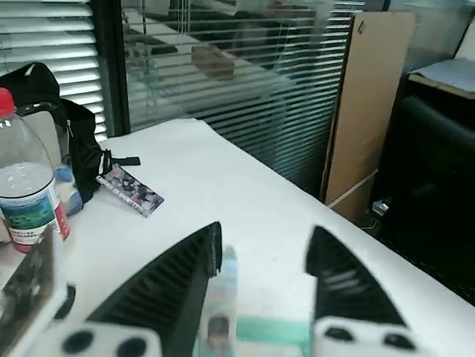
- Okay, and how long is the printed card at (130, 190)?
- 3.6 inches
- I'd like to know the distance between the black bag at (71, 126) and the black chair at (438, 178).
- 21.5 inches
